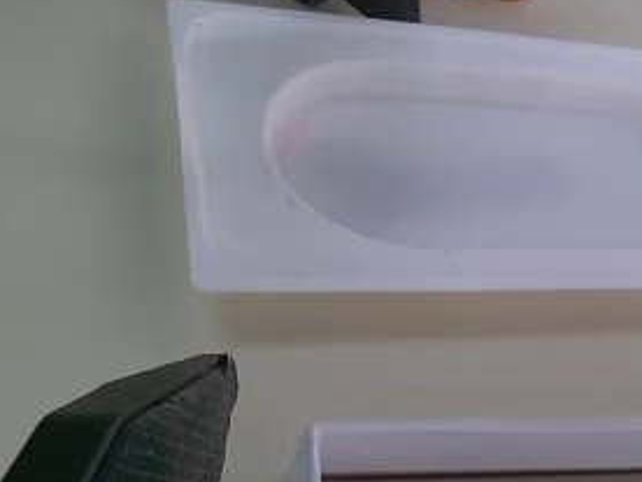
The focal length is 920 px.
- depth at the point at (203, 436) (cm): 9
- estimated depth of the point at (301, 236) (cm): 21
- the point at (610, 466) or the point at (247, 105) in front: point at (610, 466)
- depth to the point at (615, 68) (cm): 28
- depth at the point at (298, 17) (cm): 25
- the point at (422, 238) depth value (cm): 23
